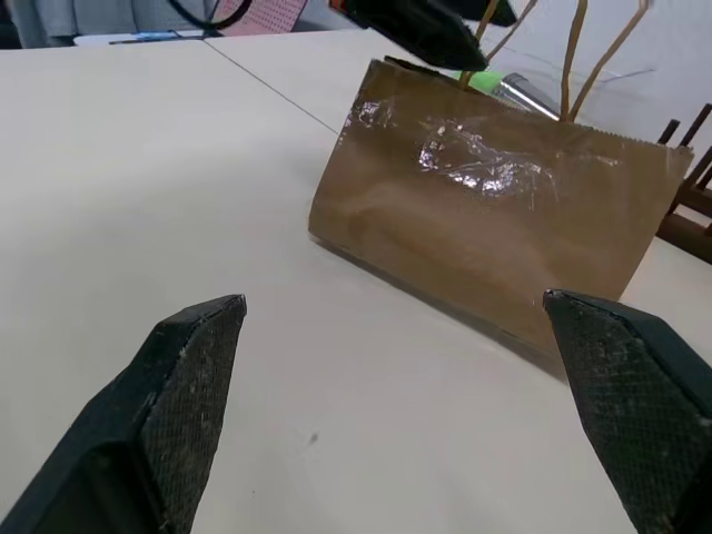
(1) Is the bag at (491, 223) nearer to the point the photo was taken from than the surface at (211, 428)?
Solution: no
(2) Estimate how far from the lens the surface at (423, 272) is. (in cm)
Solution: ~27.8cm
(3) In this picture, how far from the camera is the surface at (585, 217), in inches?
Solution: ~9.8in
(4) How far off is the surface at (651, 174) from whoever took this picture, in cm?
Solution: ~23.8cm
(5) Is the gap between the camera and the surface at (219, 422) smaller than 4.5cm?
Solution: no
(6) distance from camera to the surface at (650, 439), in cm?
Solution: ~6.7cm
